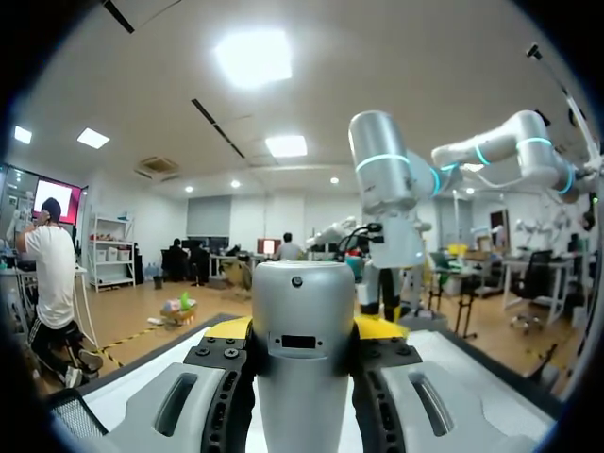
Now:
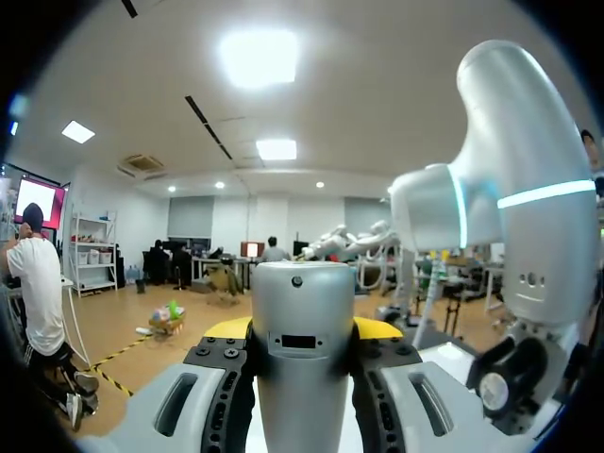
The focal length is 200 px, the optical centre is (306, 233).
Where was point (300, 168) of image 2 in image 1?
[313, 164]
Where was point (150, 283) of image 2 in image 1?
[168, 280]
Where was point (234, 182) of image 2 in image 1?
[249, 181]
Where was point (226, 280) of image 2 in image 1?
[241, 276]
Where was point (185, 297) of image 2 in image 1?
[201, 293]
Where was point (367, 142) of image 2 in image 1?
hidden
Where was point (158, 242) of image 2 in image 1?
[176, 240]
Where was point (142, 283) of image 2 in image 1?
[160, 279]
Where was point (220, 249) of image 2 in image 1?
[237, 246]
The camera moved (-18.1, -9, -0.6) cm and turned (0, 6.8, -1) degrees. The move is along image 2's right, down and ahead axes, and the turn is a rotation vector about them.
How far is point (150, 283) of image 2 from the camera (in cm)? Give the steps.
In image 1: (168, 280)
Lens distortion: too large to triangulate
Depth ≈ 380.8 cm
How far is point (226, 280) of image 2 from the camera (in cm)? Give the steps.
In image 1: (241, 276)
Lens distortion: too large to triangulate
Depth ≈ 315.2 cm
